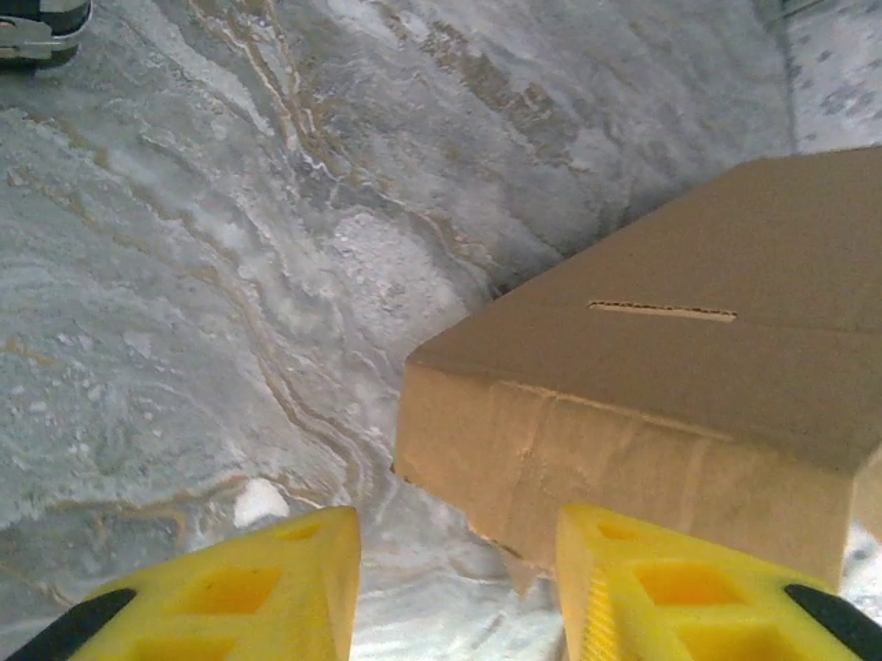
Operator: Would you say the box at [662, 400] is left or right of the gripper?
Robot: right
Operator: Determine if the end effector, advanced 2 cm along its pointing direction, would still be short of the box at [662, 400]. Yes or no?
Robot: Yes.
